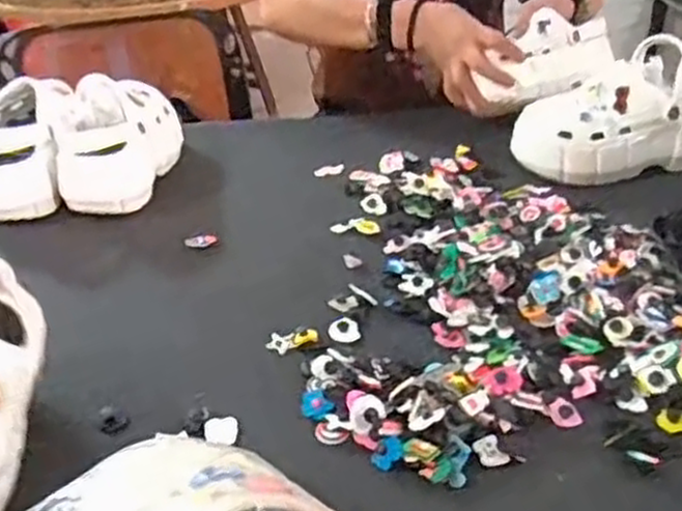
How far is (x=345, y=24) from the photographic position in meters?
1.105

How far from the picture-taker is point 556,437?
577 millimetres

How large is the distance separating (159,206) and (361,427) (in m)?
0.448

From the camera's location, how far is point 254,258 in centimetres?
81.3

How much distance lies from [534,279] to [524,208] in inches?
5.73

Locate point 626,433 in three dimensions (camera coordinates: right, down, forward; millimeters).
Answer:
(216, 135, 578)

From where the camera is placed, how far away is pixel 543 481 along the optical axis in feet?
1.797

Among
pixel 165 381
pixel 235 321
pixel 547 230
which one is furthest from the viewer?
pixel 547 230

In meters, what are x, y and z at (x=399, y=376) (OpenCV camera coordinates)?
(0.048, 0.100, 0.638)

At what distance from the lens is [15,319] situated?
1.906 feet

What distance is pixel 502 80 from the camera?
3.256 feet

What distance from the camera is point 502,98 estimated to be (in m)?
1.026

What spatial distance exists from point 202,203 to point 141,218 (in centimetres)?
7.0

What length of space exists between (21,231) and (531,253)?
54.9 cm

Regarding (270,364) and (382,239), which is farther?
(382,239)

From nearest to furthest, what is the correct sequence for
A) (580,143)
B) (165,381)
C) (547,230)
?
1. (165,381)
2. (547,230)
3. (580,143)

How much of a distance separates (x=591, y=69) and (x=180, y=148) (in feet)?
1.802

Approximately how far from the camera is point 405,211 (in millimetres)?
878

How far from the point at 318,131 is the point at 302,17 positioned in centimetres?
16.0

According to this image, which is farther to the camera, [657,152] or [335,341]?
[657,152]

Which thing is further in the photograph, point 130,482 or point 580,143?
point 580,143

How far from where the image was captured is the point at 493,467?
1.809 feet

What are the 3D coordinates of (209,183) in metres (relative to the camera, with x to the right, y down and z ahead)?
(-0.154, -0.083, 0.951)
